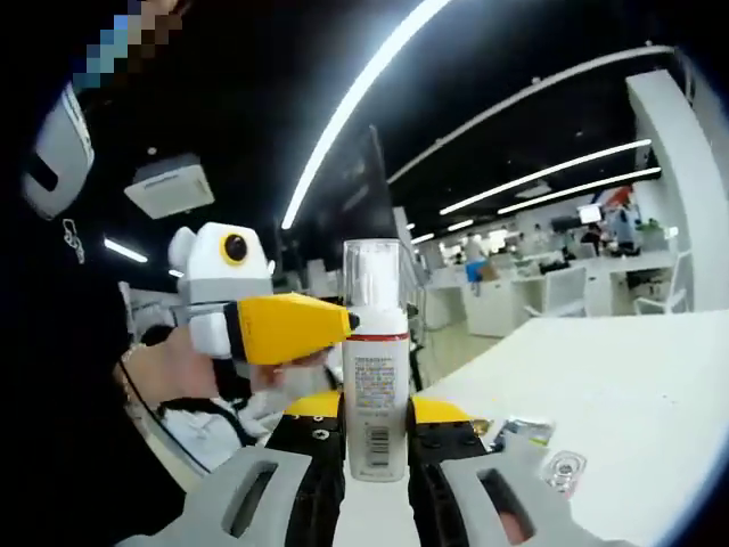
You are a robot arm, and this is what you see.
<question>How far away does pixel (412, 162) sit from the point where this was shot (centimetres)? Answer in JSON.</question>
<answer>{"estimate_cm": 340.6}</answer>
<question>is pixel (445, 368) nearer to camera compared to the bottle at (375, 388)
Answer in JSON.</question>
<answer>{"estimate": false}</answer>
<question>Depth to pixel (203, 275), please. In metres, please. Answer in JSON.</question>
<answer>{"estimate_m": 0.134}</answer>
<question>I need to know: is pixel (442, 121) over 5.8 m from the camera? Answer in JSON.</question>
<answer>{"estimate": false}</answer>
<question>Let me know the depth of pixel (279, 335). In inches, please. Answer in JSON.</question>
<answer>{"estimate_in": 3.2}</answer>
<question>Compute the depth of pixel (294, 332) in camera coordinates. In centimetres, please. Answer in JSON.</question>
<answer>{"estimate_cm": 8.1}</answer>
